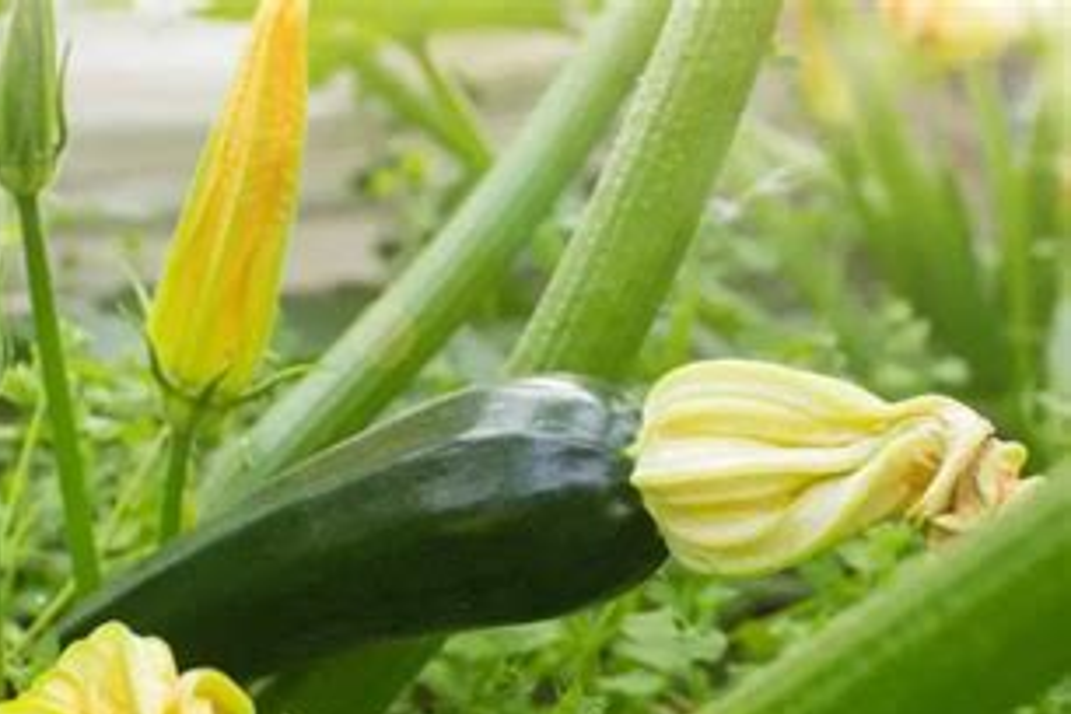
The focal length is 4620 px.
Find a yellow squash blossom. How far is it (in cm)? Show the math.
Position in the image: (806, 463)
Opposite edges: (635, 467), (1023, 463)
Span in the image = √((1023 - 635)² + (467 - 463)²) = 388 px
Actual span ≈ 9.3 cm
Distance from the camera = focal length × actual span / span in the image = 4620 × 9.3 / 388 = 110.7 cm
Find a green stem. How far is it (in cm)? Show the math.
Position in the image: (61, 400)
Opposite edges: (26, 197), (89, 593)
Span in the image = √((89 - 26)² + (593 - 197)²) = 401 px
Actual span ≈ 10.9 cm
Distance from the camera = focal length × actual span / span in the image = 4620 × 10.9 / 401 = 125.6 cm
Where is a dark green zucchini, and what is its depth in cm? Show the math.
Position in the image: (404, 533)
Opposite edges: (68, 638), (628, 470)
Span in the image = √((628 - 68)² + (638 - 470)²) = 585 px
Actual span ≈ 15.1 cm
Distance from the camera = focal length × actual span / span in the image = 4620 × 15.1 / 585 = 119.3 cm
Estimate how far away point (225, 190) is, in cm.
121.2
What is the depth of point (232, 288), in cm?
122.1
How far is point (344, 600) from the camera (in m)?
1.206
